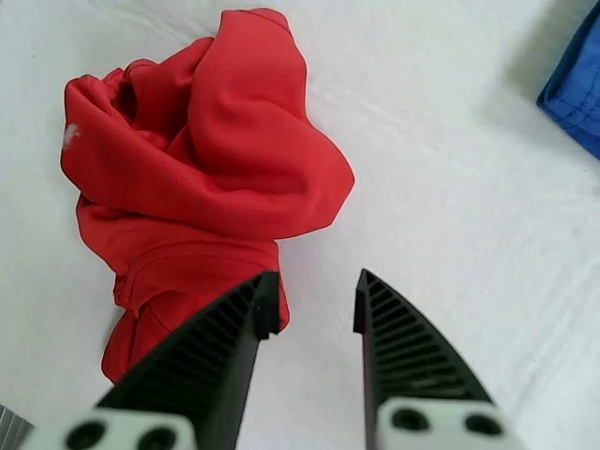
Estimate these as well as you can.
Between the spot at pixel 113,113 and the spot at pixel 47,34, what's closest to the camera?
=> the spot at pixel 113,113
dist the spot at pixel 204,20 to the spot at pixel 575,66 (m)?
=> approx. 0.201 meters
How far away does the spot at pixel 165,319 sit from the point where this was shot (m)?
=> approx. 0.223 meters
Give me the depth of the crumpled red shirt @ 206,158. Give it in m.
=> approx. 0.202 meters
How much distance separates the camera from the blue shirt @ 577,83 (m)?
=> approx. 0.210 meters
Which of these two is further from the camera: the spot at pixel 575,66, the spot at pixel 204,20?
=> the spot at pixel 204,20
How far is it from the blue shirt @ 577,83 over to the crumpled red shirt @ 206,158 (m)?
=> approx. 0.186 meters
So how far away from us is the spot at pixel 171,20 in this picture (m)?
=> approx. 0.255 meters
